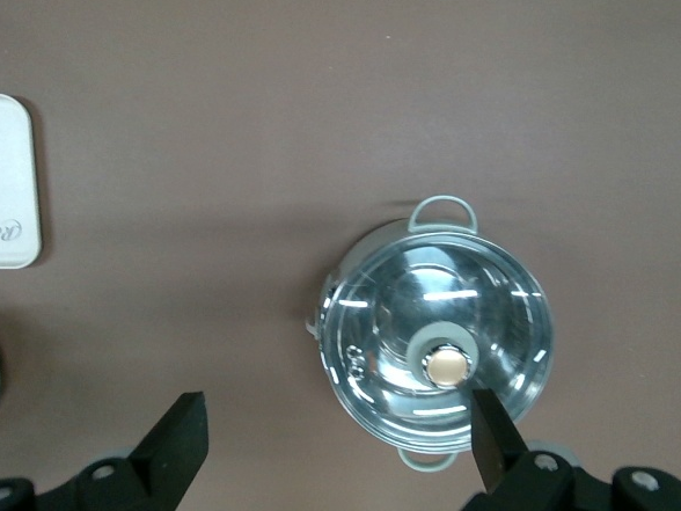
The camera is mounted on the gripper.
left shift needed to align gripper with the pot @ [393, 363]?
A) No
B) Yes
A
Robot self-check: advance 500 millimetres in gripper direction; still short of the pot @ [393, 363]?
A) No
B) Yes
A
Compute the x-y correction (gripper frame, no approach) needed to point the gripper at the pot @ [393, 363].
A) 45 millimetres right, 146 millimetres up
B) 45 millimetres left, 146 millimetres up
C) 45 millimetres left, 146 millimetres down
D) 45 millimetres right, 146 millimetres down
D
